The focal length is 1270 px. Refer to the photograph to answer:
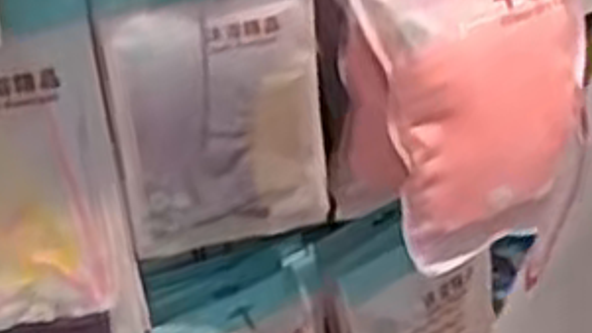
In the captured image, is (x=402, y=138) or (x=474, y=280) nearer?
(x=402, y=138)

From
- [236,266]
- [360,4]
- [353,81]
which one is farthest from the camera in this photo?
[236,266]

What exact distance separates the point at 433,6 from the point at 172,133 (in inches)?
7.23

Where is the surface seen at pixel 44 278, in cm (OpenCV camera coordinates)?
(-16.7, 7.5, 83.7)

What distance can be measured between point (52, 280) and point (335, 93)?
8.99 inches

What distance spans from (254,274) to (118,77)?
250 mm

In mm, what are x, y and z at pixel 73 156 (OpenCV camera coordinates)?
(-142, -6, 809)

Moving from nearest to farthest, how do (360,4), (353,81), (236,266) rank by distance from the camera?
(360,4)
(353,81)
(236,266)

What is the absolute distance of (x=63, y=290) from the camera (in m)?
0.842

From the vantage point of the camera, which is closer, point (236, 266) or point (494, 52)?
point (494, 52)

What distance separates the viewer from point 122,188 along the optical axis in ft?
2.730

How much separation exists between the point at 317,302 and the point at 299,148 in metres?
0.169

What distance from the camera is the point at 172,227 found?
0.867 meters

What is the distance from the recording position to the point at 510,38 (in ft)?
2.690

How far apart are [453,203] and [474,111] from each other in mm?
63

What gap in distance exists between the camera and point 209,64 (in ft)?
2.641

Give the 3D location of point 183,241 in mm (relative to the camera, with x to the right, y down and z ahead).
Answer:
(-78, 52, 882)

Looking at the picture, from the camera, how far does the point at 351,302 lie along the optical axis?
38.25 inches

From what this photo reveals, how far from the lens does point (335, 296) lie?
99.1 cm

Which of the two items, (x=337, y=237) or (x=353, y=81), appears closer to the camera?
(x=353, y=81)

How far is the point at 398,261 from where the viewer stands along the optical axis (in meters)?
0.981

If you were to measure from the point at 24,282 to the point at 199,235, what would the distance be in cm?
12.7

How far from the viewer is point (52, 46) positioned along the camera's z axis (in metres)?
0.759
